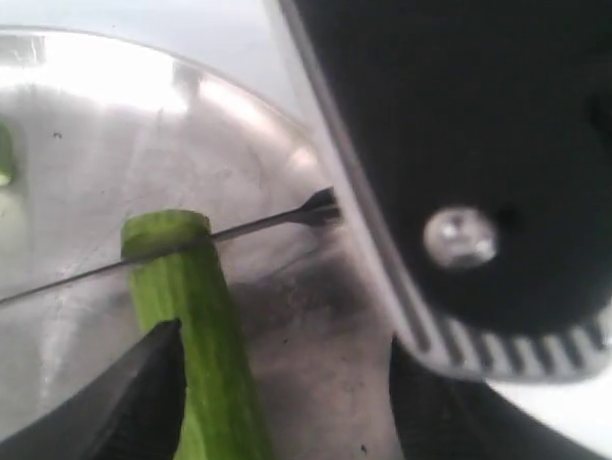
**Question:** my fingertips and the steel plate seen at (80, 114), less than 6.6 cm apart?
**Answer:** no

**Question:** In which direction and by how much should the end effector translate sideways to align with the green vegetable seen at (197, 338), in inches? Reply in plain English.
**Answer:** I need to move sideways to line up with the green vegetable seen at (197, 338), and the move is 1 in left.

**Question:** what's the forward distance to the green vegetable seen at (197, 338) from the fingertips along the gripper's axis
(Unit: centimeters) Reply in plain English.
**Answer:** The along-axis distance from the fingertips to the green vegetable seen at (197, 338) works out to 1 cm.

